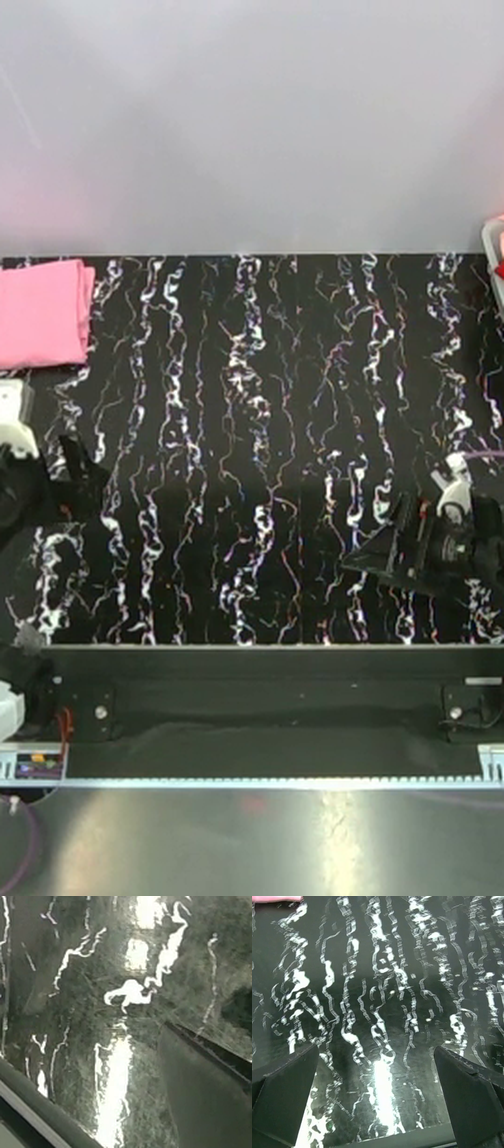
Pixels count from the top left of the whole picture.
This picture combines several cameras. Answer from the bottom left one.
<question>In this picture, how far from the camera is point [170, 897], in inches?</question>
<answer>~6.4 in</answer>
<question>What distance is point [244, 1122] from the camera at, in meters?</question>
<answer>~0.103 m</answer>
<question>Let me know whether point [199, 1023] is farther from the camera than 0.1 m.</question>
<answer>yep</answer>
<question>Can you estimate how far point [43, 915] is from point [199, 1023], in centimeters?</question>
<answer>~8.2 cm</answer>
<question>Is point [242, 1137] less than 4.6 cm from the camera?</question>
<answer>nope</answer>
